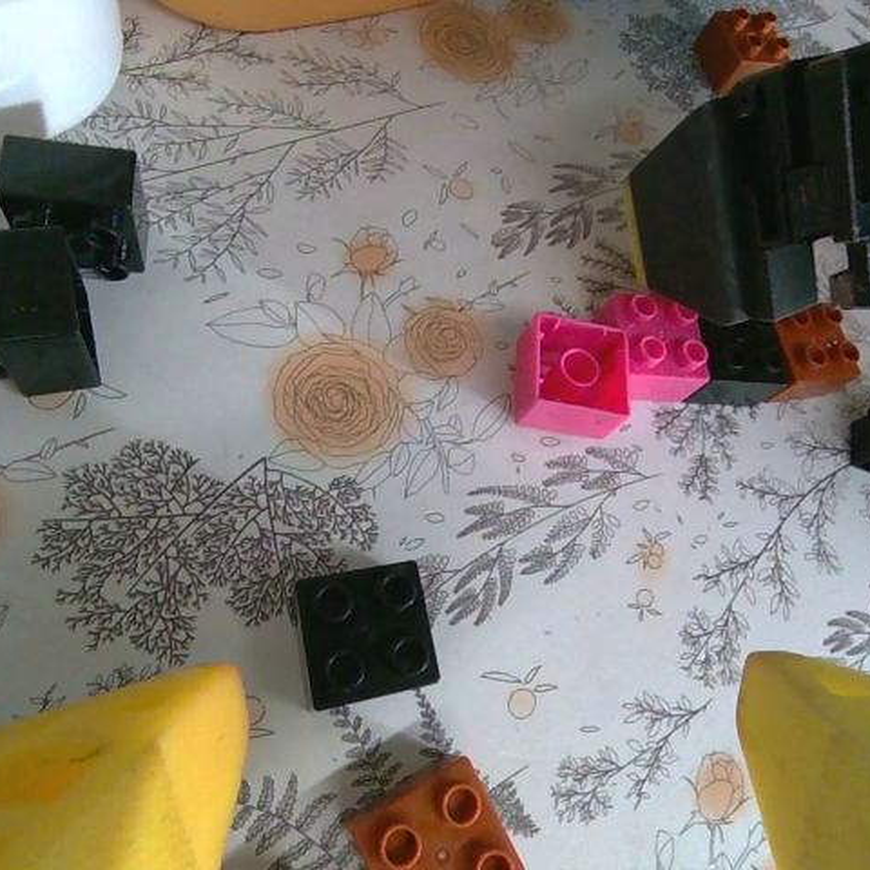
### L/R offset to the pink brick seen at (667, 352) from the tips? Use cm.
6.1 centimetres right

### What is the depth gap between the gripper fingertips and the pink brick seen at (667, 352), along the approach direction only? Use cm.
15.6 centimetres

